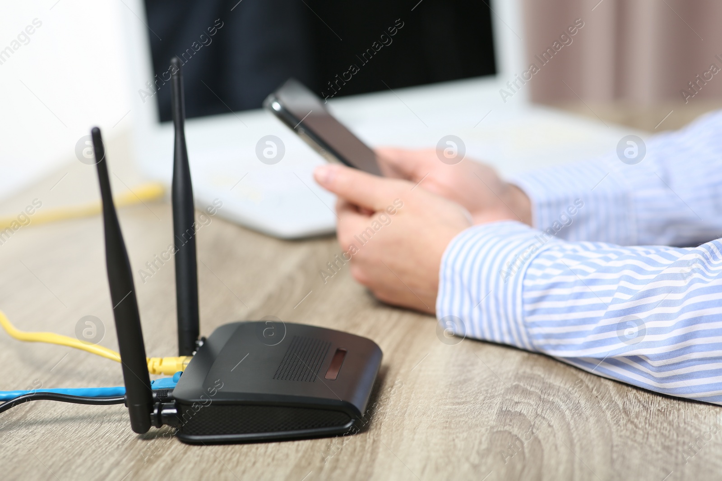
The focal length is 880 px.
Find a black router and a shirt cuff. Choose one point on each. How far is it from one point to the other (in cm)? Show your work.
Black router: pixel (236, 353), depth ≈ 53.8 cm
Shirt cuff: pixel (488, 281), depth ≈ 60.7 cm
Difference across the image ≈ 16.9 cm
Depth difference = 60.7 − 53.8 = 6.9 cm
Straight-line distance = √(difference across the image² + depth difference²) = √(16.9² + 6.9²) = 18.3 cm
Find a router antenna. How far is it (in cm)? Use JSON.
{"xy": [122, 302], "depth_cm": 47.5}
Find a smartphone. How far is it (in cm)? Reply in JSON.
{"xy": [320, 126], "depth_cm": 70.4}
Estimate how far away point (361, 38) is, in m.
0.96
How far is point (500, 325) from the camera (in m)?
0.60
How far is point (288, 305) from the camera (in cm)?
68.8
